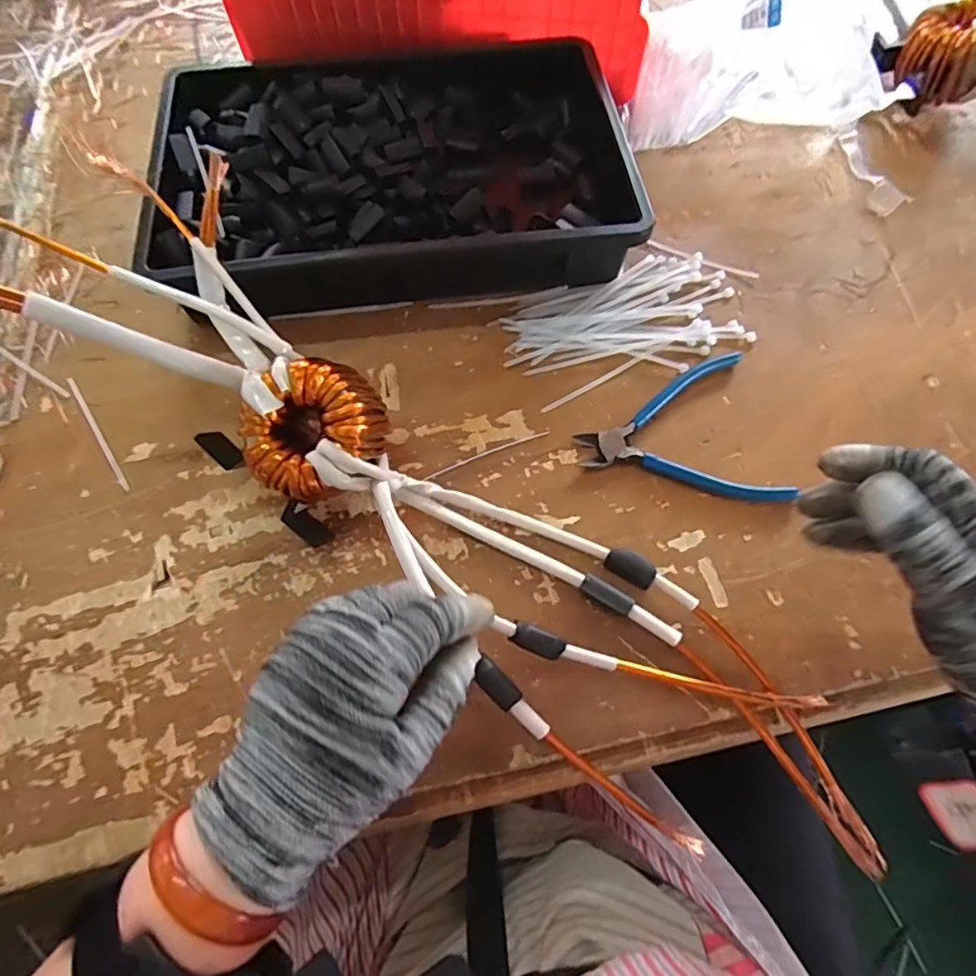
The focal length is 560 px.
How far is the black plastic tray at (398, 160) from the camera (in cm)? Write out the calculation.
Opposite edges: (160, 196), (634, 157)
Actual size parallel to the image plane ≈ 39.8 cm
Size in pixels = √((634 − 160)² + (196 − 157)²) = 476 px
Depth = focal length × actual size ÷ size in pixels = 560 × 39.8 ÷ 476 = 46.8 cm
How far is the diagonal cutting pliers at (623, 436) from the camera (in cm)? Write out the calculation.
Opposite edges: (573, 436), (798, 494)
Actual size parallel to the image plane ≈ 16.4 cm
Size in pixels = √((798 − 573)² + (494 − 436)²) = 232 px
Depth = focal length × actual size ÷ size in pixels = 560 × 16.4 ÷ 232 = 39.6 cm
